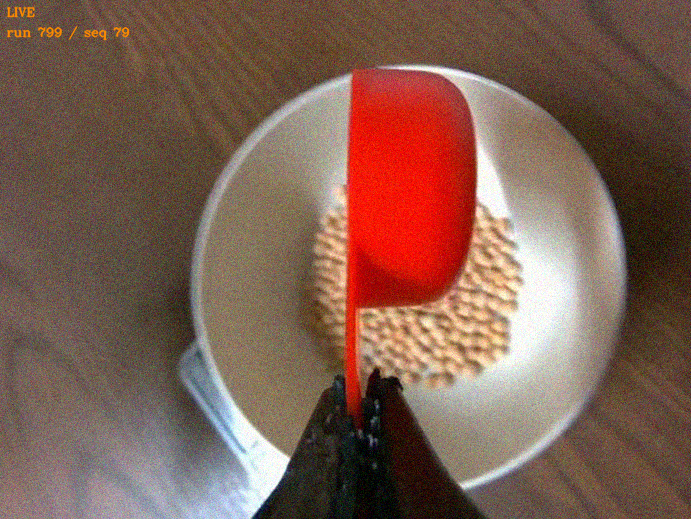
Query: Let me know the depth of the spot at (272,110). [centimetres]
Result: 32.3 centimetres
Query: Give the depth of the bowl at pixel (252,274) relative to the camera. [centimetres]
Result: 22.7 centimetres
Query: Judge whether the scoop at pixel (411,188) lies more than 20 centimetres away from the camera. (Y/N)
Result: N
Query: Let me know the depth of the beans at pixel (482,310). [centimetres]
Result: 22.4 centimetres
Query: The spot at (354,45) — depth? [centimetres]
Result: 31.6 centimetres
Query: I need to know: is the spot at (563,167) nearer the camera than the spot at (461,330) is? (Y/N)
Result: Y
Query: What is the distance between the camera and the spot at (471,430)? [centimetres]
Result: 19.0 centimetres
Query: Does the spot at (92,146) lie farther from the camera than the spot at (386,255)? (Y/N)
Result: Y
